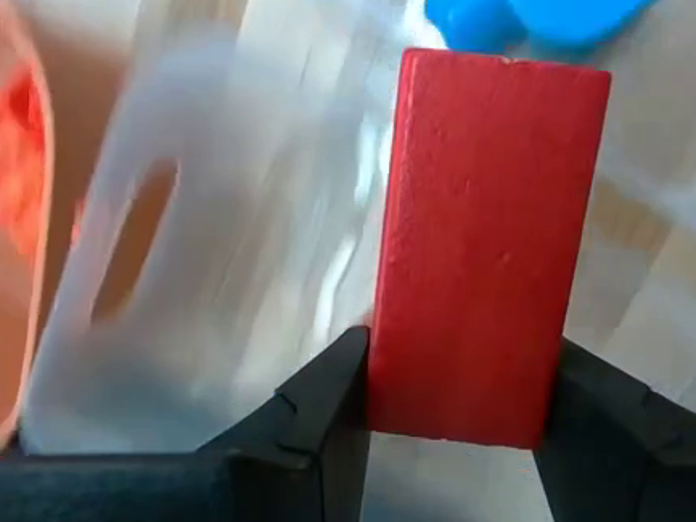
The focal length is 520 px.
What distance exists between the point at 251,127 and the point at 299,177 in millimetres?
27

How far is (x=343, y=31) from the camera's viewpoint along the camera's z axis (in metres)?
0.190

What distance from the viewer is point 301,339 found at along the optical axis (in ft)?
0.739

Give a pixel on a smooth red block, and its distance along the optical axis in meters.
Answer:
(486, 241), 0.078 meters

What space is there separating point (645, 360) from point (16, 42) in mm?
284

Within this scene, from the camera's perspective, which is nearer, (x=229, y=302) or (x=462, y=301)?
(x=462, y=301)

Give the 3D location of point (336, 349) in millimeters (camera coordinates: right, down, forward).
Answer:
(-2, 16, 94)

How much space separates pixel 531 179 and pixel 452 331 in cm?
2.6

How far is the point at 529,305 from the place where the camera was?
0.078 metres

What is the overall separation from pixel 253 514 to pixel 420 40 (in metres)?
0.174

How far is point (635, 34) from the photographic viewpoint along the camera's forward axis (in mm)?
161

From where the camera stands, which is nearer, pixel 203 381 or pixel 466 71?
pixel 466 71

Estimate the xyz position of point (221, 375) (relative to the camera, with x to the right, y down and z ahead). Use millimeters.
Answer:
(-57, 51, 240)

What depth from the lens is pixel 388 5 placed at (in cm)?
18.3

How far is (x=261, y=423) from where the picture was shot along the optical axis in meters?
0.068

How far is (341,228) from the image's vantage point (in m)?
0.208

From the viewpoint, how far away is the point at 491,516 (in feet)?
0.719

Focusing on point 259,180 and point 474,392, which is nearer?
point 474,392
